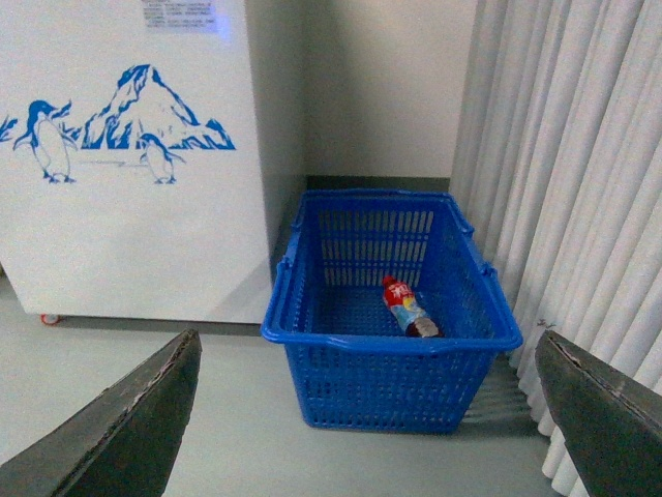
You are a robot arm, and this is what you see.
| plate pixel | not in frame |
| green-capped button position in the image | not in the image |
